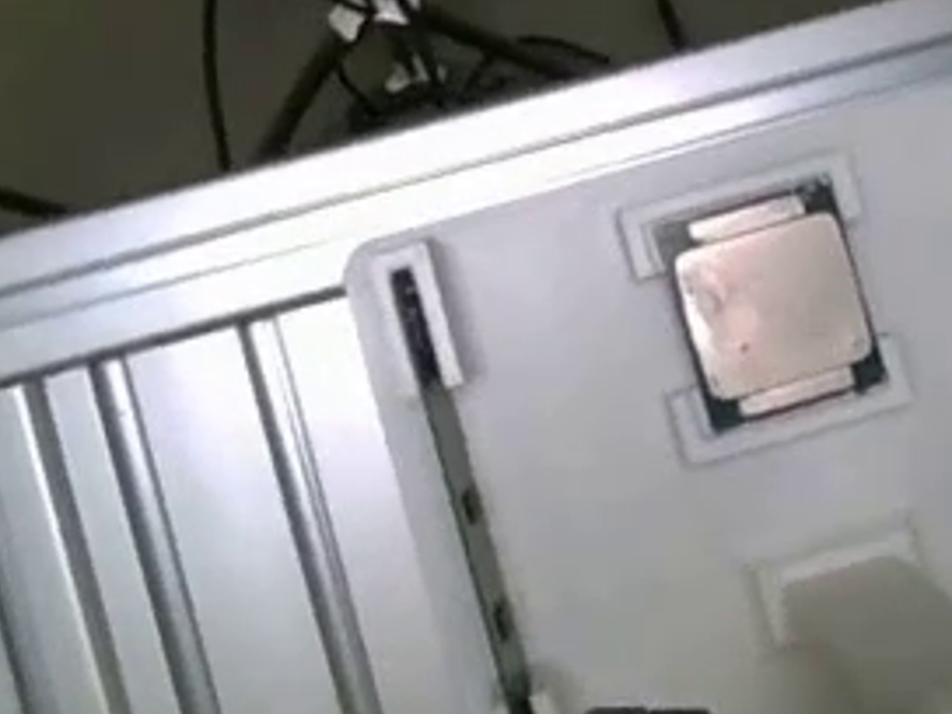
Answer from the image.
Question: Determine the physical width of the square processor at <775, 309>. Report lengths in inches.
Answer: About 1.7 in, judging by the image.

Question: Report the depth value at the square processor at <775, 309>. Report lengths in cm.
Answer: Maybe 33.6 cm.

